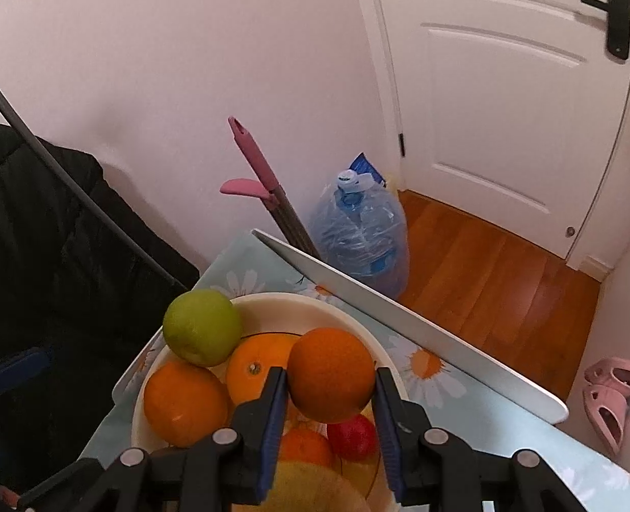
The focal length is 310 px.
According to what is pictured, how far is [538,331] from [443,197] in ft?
2.193

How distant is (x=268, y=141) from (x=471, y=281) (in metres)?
0.815

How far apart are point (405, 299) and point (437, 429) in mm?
1018

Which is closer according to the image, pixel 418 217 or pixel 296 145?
pixel 296 145

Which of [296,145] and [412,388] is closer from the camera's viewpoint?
[412,388]

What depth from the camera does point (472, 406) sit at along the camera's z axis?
16.3 cm

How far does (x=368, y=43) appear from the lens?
2.873 ft

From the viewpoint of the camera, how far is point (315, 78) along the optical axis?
2.640ft

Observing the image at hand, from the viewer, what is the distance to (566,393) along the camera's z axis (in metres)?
0.672

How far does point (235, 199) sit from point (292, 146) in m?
0.229

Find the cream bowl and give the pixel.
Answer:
(367, 339)

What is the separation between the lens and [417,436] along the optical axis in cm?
7.4

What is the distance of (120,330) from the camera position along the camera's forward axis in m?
0.420

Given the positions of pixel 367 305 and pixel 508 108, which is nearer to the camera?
pixel 367 305

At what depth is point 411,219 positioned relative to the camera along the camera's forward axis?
1.259 meters

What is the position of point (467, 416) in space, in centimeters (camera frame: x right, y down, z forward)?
(9.6, 9.8, 16.1)

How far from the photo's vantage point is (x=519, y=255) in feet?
3.332

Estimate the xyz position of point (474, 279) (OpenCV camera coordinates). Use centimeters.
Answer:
(57.1, 7.1, 101.7)
